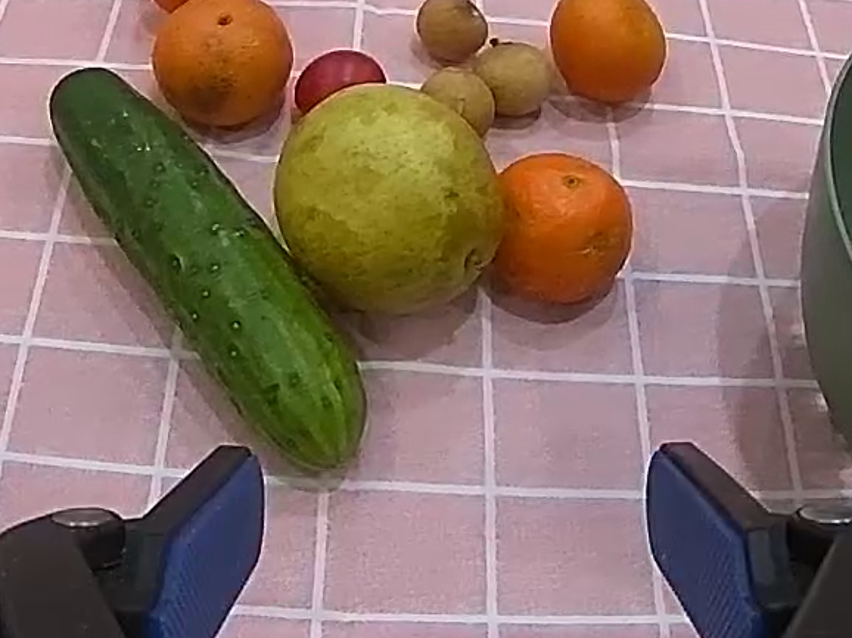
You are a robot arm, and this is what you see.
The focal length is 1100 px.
If some code reports x(the cucumber) > x(the large yellow-green fruit at [386, 196]) for this photo, which way across the image, left or right, does its x-axis run? Answer: left
Which arrow key, left or right, moves a cursor on this image from the cucumber toward the large yellow-green fruit at [386, 196]? Answer: right
